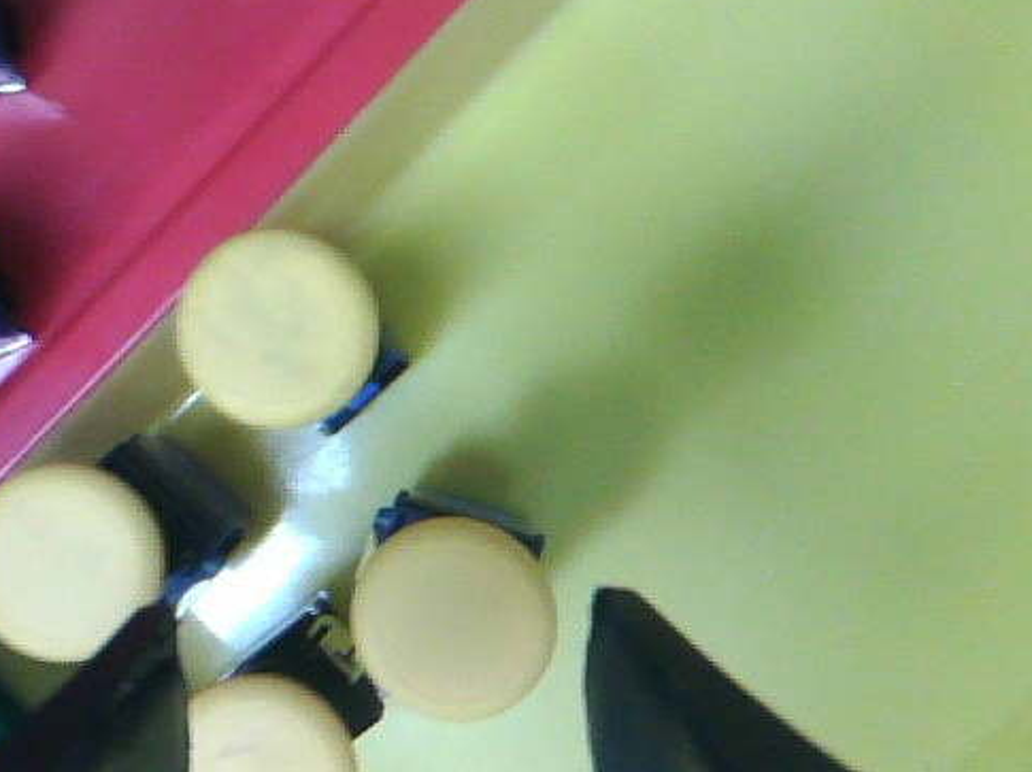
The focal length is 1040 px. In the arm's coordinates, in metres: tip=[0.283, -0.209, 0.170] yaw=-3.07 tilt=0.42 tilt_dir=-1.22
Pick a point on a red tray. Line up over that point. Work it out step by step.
Red tray: at (207, 43)
Going straight down, the gripper lands at: (453, 584)
Error right in the picture ≈ -0.065 m
Error up in the picture ≈ 0.131 m
Picture right, in the arm's axes = (cos(yaw), sin(yaw)) = (cos(-3.07), sin(-3.07)) = (-0.997, -0.072)
Picture up, in the arm's axes = (-sin(yaw), cos(yaw)) = (0.072, -0.997)
Move = error right · picture right + error up · picture up = -0.065 · (-0.997, -0.072) + 0.131 · (0.072, -0.997) = (0.074, -0.126) m
New position = tip + move = (0.283, -0.209) + (0.074, -0.126) = (0.357, -0.335) m
Distance to move = √(0.074² + (-0.126)²) = 0.146 m
Lined up before moving (within 0.02 m)? 0.146 ≥ 0.02, so no
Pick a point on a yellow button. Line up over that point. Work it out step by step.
Yellow button: at (67, 539)
Going straight down, the gripper lands at: (453, 584)
Error right in the picture ≈ -0.072 m
Error up in the picture ≈ 0.010 m
Picture right, in the arm's axes = (cos(yaw), sin(yaw)) = (cos(-3.07), sin(-3.07)) = (-0.997, -0.072)
Picture up, in the arm's axes = (-sin(yaw), cos(yaw)) = (0.072, -0.997)
Move = error right · picture right + error up · picture up = -0.072 · (-0.997, -0.072) + 0.010 · (0.072, -0.997) = (0.073, -0.005) m
New position = tip + move = (0.283, -0.209) + (0.073, -0.005) = (0.356, -0.214) m
Distance to move = √(0.073² + (-0.005)²) = 0.073 m
Lined up before moving (within 0.02 m)? 0.073 ≥ 0.02, so no
